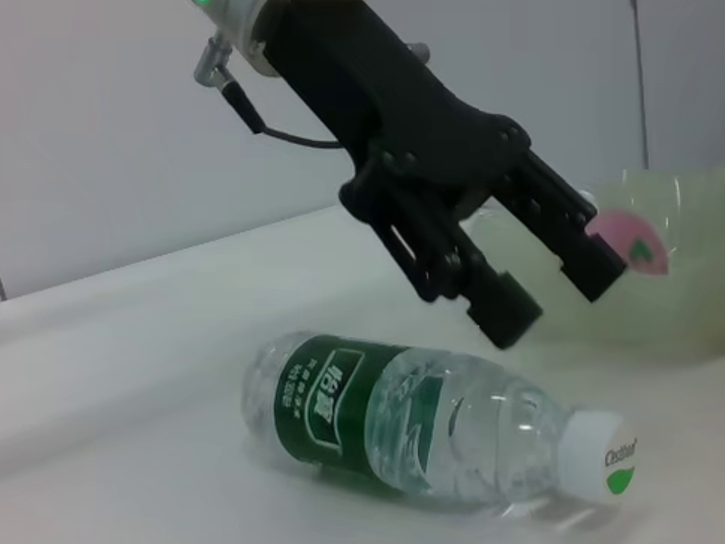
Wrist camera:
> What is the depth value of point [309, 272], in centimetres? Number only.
75.7
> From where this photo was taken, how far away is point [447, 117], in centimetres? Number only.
34.9
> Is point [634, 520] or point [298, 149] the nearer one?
point [634, 520]
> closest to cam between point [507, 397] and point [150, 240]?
point [507, 397]
